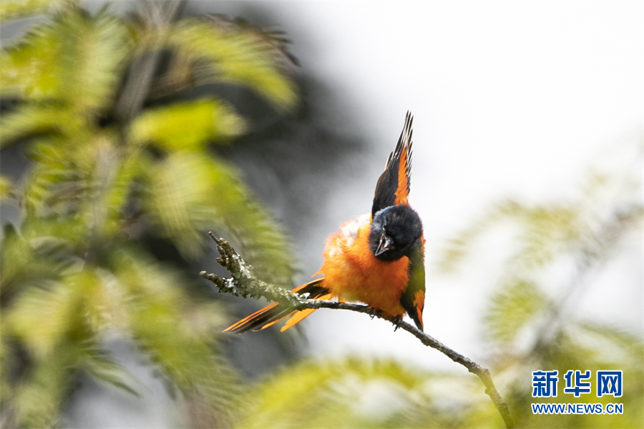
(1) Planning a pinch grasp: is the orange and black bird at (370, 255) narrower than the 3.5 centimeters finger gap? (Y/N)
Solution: N
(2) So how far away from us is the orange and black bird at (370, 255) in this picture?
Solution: 40.6 centimeters
